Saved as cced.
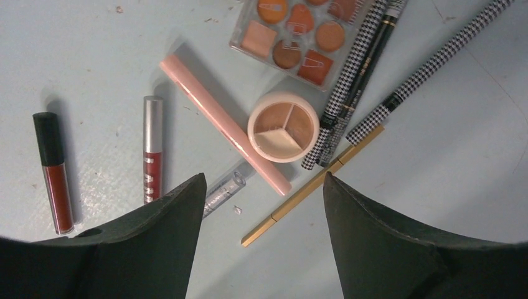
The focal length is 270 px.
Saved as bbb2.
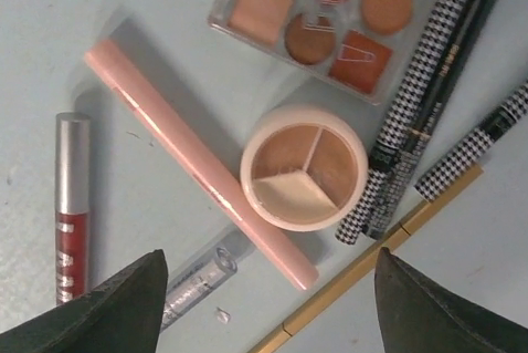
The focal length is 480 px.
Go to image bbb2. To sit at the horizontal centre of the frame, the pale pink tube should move right.
